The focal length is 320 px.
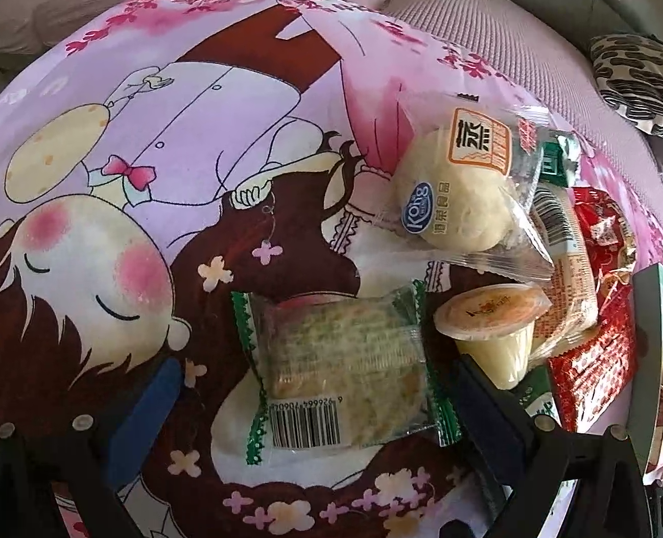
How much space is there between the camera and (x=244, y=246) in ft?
0.386

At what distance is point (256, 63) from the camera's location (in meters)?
0.144

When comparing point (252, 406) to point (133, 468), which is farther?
point (252, 406)

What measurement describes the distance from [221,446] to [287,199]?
0.100 metres

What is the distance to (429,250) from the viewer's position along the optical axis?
137 millimetres

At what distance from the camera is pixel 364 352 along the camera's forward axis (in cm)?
9.8

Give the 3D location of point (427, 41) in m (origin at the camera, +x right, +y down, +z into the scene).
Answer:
(0.089, -0.201, 0.216)

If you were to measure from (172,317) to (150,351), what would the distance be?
0.016 metres

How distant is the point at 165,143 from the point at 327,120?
7.7 centimetres

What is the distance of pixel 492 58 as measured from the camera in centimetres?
25.2

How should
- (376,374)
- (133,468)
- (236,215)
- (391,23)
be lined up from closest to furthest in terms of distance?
(133,468) < (376,374) < (236,215) < (391,23)

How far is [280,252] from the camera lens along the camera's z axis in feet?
0.396

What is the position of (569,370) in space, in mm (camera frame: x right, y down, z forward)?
(123, 52, 121)

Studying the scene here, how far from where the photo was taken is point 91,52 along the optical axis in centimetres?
12.7

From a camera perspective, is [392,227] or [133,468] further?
[392,227]

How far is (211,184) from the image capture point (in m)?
0.118

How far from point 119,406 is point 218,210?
0.081 meters

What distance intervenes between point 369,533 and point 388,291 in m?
0.102

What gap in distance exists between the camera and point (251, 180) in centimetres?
12.4

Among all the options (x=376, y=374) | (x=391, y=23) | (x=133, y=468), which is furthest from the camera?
(x=391, y=23)

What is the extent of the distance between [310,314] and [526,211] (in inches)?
3.97

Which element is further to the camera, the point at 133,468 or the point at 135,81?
the point at 135,81

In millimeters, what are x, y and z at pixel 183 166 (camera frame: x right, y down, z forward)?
(-62, -43, 116)
